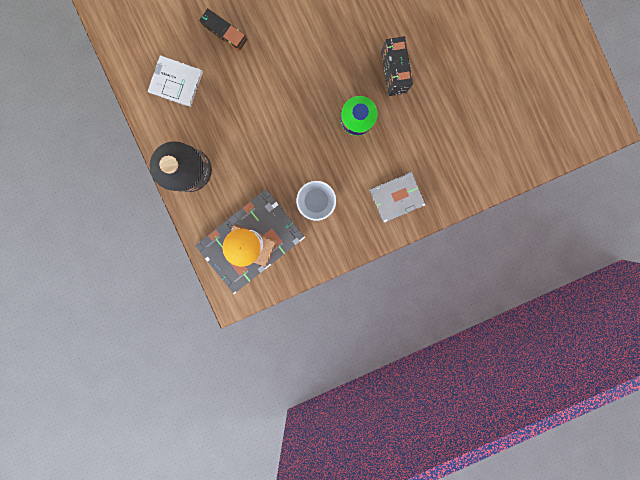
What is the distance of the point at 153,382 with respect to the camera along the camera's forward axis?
2.848 metres

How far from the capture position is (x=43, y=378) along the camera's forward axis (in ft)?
9.343

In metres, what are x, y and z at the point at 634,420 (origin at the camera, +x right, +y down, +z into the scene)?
(0.810, 0.465, 2.851)

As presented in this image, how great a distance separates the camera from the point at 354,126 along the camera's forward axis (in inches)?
81.42

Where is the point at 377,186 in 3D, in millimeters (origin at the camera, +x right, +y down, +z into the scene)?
(113, -105, 2176)

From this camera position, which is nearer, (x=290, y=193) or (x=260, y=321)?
(x=290, y=193)

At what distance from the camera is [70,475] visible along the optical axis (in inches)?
112.44

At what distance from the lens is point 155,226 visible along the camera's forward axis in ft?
9.300

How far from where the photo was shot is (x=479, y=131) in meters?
2.201

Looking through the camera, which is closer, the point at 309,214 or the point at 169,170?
the point at 169,170

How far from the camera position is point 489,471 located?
2.855m

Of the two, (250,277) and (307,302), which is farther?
(307,302)

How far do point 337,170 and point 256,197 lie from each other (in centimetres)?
17.1

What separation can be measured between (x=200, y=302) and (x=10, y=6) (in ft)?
2.935

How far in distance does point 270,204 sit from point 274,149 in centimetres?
11.3

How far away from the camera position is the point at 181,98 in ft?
7.117

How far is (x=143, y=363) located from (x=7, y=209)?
52.6cm
